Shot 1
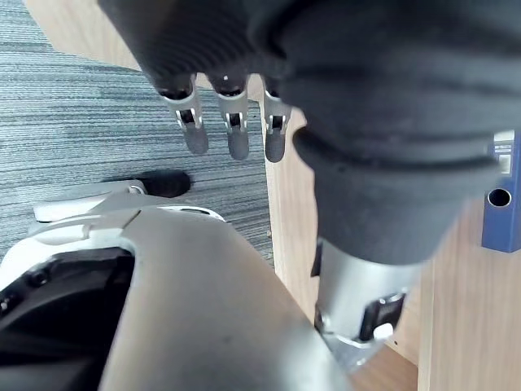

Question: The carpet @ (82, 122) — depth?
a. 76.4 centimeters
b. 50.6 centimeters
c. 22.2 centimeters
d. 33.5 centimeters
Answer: b.

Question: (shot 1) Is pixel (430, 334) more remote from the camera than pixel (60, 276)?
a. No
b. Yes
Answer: b.

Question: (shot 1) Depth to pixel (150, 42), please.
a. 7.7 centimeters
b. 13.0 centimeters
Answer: a.

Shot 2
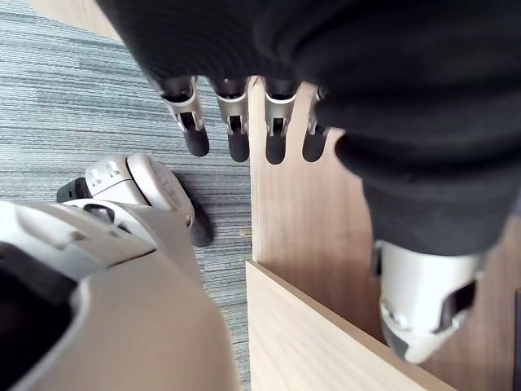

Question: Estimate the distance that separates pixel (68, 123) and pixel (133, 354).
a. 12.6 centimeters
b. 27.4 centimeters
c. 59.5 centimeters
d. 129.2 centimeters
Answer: c.

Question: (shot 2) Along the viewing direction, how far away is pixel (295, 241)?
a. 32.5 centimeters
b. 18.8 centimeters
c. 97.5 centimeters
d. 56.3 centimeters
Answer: d.

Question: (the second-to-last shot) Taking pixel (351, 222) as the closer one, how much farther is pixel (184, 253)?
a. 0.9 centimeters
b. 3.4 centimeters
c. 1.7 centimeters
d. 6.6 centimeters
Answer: b.

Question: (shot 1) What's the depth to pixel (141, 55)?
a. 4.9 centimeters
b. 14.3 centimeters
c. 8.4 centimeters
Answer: c.

